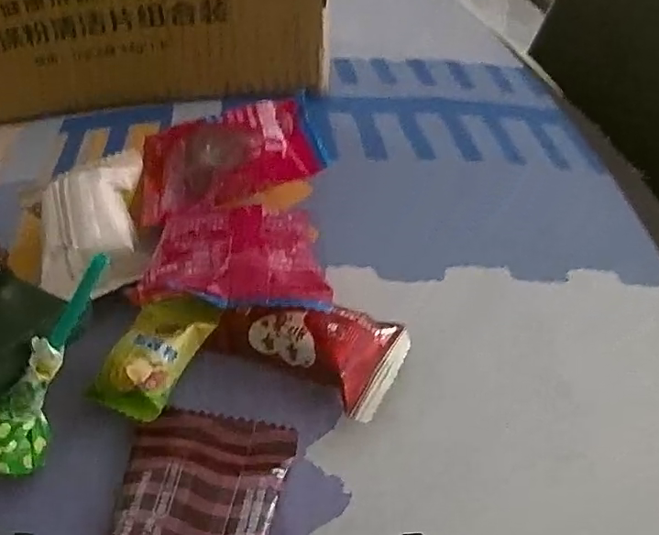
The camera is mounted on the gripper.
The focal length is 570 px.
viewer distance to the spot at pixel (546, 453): 15.4 cm
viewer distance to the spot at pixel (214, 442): 14.5 cm
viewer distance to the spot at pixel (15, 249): 20.4 cm
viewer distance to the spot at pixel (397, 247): 21.1 cm
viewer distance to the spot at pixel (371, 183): 23.9 cm
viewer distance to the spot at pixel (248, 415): 15.6 cm
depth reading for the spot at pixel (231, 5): 24.8 cm
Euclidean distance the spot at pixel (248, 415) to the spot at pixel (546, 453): 9.0 cm
